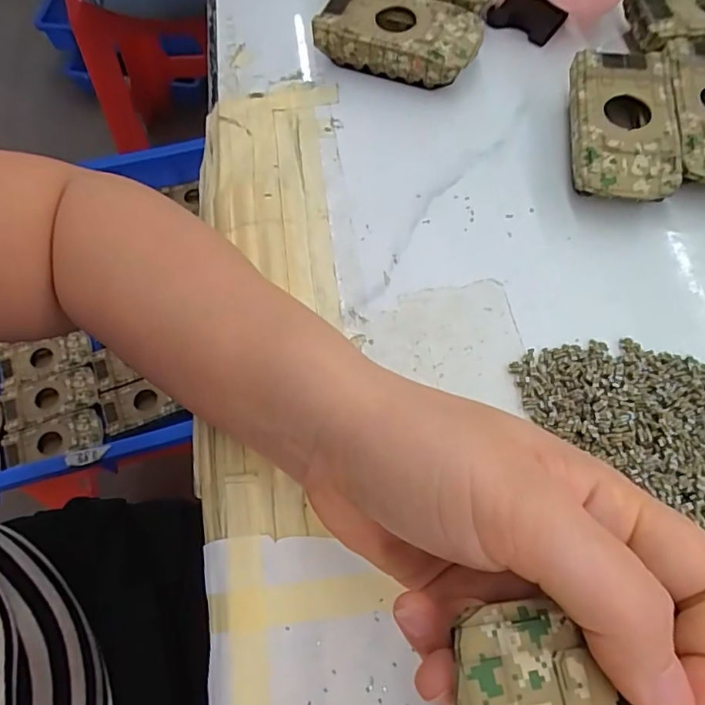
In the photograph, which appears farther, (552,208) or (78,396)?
(78,396)

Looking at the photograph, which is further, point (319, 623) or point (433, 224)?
point (433, 224)

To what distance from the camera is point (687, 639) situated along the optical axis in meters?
0.12

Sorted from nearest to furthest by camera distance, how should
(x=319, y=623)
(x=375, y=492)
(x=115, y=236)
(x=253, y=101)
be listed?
(x=375, y=492), (x=319, y=623), (x=115, y=236), (x=253, y=101)

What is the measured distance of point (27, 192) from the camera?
248 mm

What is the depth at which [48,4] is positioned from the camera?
1.36m

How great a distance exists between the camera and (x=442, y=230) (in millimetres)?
288

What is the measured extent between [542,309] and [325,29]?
0.21m

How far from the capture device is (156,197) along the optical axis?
0.844ft

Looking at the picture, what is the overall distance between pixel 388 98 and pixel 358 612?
0.30 meters

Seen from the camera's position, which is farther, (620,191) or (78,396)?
(78,396)

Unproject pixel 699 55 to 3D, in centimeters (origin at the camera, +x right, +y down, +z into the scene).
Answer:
(19.3, -16.4, 30.5)

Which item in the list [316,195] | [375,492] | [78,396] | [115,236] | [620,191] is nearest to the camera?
[375,492]

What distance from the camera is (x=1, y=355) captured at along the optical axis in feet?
1.84

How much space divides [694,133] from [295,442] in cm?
27.0

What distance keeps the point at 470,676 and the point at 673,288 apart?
23.5 cm

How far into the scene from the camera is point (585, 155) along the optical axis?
0.28 meters

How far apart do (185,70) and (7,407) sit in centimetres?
107.3

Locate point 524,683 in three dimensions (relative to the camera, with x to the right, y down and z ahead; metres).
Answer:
(0.038, 0.074, 0.109)

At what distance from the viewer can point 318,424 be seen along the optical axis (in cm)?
15.1

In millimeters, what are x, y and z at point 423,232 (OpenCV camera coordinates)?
(38, -64, 287)

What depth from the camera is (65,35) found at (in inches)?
53.47

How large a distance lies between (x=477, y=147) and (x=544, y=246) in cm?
7.5
